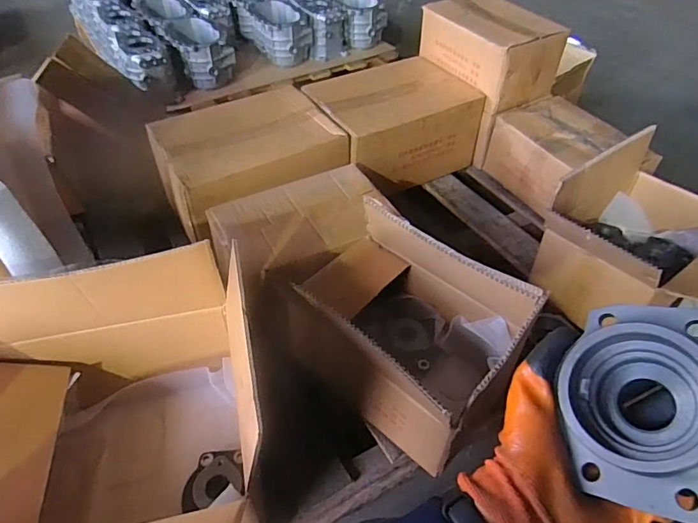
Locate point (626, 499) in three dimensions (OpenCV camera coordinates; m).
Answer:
(0.162, 0.139, 0.275)

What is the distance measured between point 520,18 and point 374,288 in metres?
0.928

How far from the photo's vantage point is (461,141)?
124.2 cm

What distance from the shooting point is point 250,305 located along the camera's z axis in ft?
2.581

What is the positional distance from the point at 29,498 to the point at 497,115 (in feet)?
3.976

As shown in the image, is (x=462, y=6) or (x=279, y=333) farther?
(x=462, y=6)

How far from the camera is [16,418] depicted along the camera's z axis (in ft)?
1.998

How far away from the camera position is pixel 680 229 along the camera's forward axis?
3.376ft

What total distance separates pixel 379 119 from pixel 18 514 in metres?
0.943

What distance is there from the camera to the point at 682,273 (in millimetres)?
821

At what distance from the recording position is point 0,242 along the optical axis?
0.631 meters

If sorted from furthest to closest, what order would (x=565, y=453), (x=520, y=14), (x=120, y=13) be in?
(x=120, y=13) → (x=520, y=14) → (x=565, y=453)

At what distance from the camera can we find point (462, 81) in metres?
1.225

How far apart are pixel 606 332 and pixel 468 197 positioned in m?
0.990

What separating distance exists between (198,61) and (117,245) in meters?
0.793

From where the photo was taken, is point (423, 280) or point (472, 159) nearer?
point (423, 280)

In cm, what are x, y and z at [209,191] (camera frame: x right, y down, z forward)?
(-27.1, -13.7, 91.5)

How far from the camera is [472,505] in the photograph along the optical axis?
296 millimetres

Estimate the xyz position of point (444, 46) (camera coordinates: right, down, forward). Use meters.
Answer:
(0.251, -0.568, 1.240)

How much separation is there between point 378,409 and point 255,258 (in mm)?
325

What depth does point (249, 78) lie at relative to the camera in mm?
1708

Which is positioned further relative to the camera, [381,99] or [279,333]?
[381,99]

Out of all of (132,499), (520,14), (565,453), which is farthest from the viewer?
(520,14)
